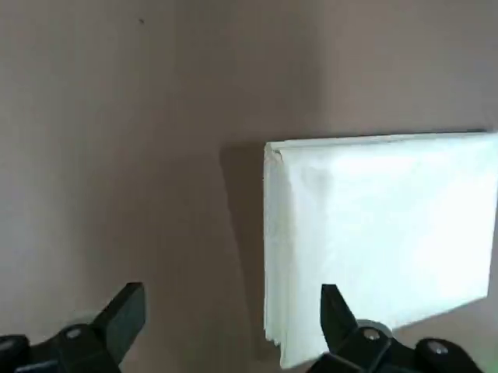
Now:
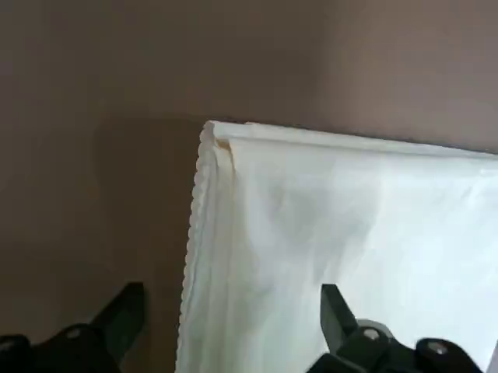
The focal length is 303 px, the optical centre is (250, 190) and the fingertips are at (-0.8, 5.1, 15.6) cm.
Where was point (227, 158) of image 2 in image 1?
[279, 159]
